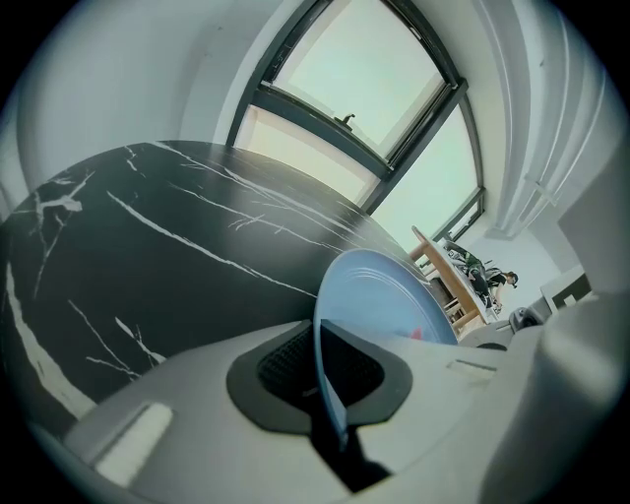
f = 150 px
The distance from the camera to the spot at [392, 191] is 101 centimeters.
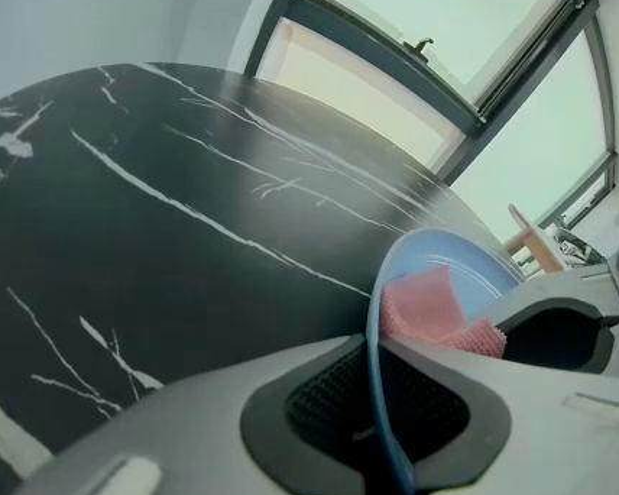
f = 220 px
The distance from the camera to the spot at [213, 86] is 26 centimeters.
